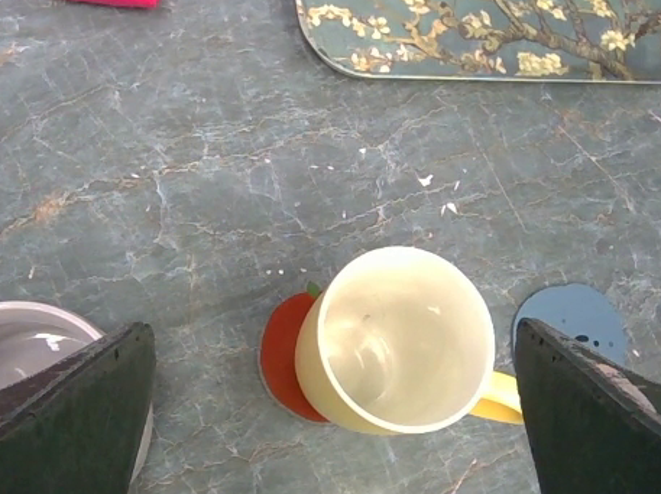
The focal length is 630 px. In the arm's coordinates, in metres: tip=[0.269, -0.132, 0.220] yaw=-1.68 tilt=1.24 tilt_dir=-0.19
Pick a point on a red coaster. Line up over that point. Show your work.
Red coaster: pixel (281, 392)
Spot straight below the gripper: (238, 418)
Gap right in the image ~ 0.023 m
Gap up in the image ~ 0.015 m
Image right, in the arm's axes = (cos(yaw), sin(yaw)) = (cos(-1.68), sin(-1.68)) = (-0.109, -0.994)
Image up, in the arm's axes = (-sin(yaw), cos(yaw)) = (0.994, -0.109)
Move = gap right * image right + gap up * image up = 0.023 * (-0.109, -0.994) + 0.015 * (0.994, -0.109) = (0.012, -0.024) m
Goal = tip + move = (0.269, -0.132) + (0.012, -0.024) = (0.281, -0.156) m
Distance to move = sqrt(0.012**2 + (-0.024)**2) = 0.027 m
Already lined up (within 0.02 m)? 0.027 >= 0.02, so no
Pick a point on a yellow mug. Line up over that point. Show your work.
Yellow mug: pixel (395, 345)
Spot straight below the gripper: (238, 418)
Gap right in the image ~ 0.084 m
Gap up in the image ~ 0.040 m
Image right, in the arm's axes = (cos(yaw), sin(yaw)) = (cos(-1.68), sin(-1.68)) = (-0.109, -0.994)
Image up, in the arm's axes = (-sin(yaw), cos(yaw)) = (0.994, -0.109)
Move = gap right * image right + gap up * image up = 0.084 * (-0.109, -0.994) + 0.040 * (0.994, -0.109) = (0.031, -0.088) m
Goal = tip + move = (0.269, -0.132) + (0.031, -0.088) = (0.300, -0.220) m
Distance to move = sqrt(0.031**2 + (-0.088)**2) = 0.093 m
Already lined up (within 0.02 m)? 0.093 >= 0.02, so no
